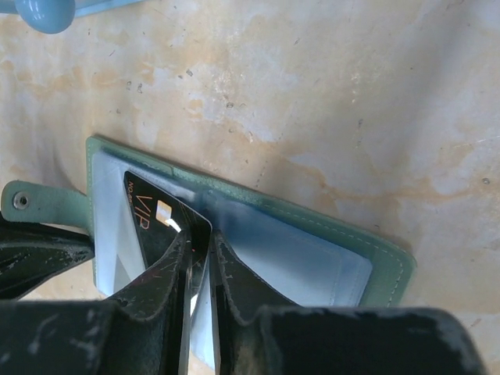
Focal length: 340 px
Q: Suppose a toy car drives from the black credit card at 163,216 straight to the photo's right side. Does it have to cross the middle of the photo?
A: yes
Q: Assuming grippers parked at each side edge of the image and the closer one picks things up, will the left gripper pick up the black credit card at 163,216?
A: yes
